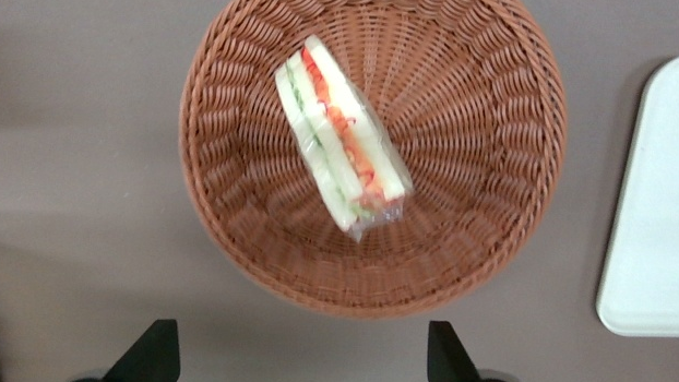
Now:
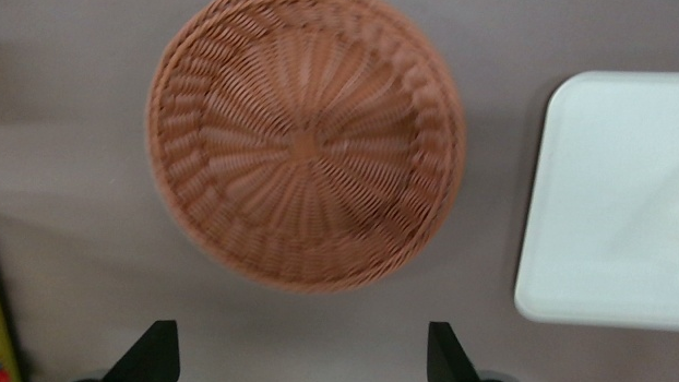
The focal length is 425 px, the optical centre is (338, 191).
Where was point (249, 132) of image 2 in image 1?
hidden
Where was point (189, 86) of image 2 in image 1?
[231, 76]
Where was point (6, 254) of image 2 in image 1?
out of view
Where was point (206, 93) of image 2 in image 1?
[248, 85]
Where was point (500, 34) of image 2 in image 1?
[591, 11]
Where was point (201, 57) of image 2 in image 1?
[247, 40]
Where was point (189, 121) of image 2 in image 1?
[228, 119]
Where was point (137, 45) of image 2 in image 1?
[162, 30]
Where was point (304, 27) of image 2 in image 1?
[368, 5]
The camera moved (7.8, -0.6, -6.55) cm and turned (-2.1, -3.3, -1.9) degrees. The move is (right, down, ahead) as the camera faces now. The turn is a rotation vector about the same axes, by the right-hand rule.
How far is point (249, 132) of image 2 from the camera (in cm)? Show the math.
Same point in image 1: hidden, so can't triangulate
Depth: about 42.7 cm
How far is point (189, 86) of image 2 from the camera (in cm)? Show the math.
Same point in image 1: (231, 76)
Lens distortion: small
Corrected for the turn = (231, 76) rotated by (2.1, 3.3, 1.9) degrees = (260, 58)
Disparity in x = 260 - 189 = 71 px
Pixels from centre = 260 - 338 = -78 px
Depth = (focal length * move right - pixels from centre * move ahead) / disparity = (425 * 7.8 - (-78) * (-6.55)) / 71 = (3315 - 510.9) / 71 = 2804.1 / 71 = 39.5 cm
